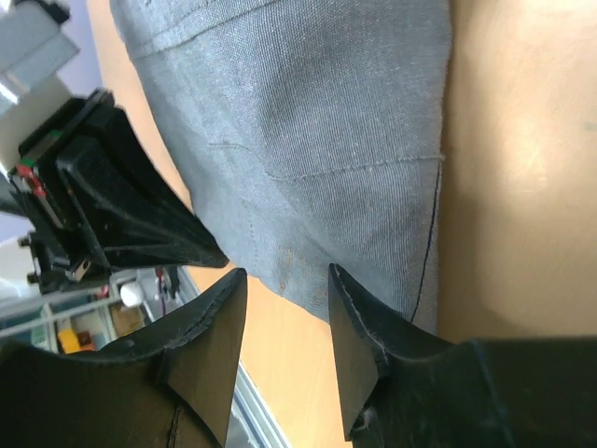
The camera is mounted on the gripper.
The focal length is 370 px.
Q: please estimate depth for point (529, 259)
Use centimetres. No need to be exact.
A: 9 cm or so.
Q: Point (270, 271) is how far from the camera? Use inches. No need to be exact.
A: I'd say 7 in.
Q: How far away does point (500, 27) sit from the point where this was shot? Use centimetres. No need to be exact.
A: Depth: 8 cm.
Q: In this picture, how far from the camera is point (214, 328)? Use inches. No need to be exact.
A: Around 4 in.
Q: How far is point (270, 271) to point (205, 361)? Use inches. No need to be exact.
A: Around 4 in, point to point.
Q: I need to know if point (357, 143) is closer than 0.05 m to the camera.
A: No
